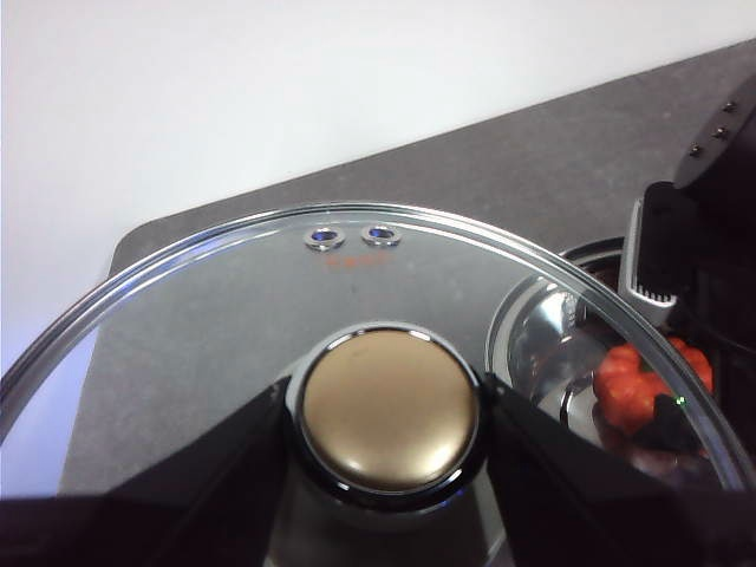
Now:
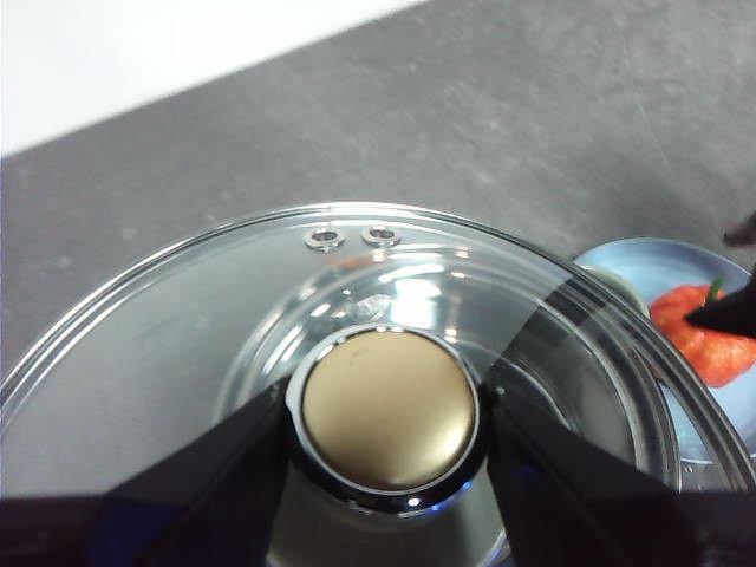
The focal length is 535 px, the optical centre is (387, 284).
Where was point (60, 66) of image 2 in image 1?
[381, 105]
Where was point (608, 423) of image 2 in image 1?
out of view
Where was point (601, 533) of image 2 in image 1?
on the gripper
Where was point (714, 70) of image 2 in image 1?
out of view
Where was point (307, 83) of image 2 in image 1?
[564, 125]
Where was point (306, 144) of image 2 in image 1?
[558, 173]
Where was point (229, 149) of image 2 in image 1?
[492, 173]
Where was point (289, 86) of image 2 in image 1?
[548, 128]
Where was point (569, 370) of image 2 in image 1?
out of view
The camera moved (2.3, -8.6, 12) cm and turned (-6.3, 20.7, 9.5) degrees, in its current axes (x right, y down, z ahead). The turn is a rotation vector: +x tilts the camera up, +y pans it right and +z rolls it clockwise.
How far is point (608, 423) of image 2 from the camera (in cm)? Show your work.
Same point in image 1: out of view, so can't triangulate
Estimated depth ≈ 16.5 cm
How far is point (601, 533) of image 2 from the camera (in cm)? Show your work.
Same point in image 1: it moves with the camera, so can't triangulate
Estimated depth ≈ 7.0 cm
